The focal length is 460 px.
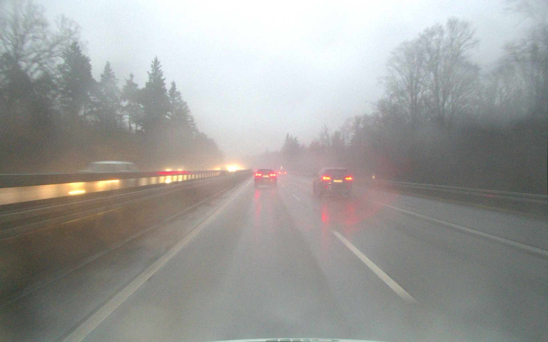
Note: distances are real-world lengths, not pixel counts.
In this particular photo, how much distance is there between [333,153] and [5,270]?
2047 cm

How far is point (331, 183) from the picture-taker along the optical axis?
80.3 ft

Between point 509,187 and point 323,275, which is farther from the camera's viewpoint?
point 509,187

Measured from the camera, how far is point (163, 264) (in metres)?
7.61

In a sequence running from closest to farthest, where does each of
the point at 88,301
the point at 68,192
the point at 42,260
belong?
1. the point at 88,301
2. the point at 42,260
3. the point at 68,192

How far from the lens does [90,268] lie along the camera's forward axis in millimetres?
6875

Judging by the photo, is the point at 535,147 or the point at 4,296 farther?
the point at 535,147

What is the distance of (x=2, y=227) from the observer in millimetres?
6116

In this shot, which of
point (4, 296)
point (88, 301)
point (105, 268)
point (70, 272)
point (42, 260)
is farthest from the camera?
point (105, 268)

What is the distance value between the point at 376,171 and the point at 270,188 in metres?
11.7

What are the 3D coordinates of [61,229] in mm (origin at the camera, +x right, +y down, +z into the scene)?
(-4193, 1128, 8903)

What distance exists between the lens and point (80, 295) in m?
5.59

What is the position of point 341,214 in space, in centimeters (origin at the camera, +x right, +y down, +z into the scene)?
(334, 234, 2444)

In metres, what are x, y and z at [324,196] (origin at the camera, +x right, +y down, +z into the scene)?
(2.44, 1.41, 24.34)

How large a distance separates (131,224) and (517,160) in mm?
22615

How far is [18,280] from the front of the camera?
17.6 ft

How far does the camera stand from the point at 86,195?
1047 centimetres

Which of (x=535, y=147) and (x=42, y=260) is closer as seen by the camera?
(x=42, y=260)

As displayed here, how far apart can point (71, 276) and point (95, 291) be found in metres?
0.83

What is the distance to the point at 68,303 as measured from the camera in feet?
17.7

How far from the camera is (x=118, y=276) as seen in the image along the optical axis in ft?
21.4

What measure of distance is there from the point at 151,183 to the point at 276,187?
69.9 ft

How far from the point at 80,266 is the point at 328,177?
18783mm
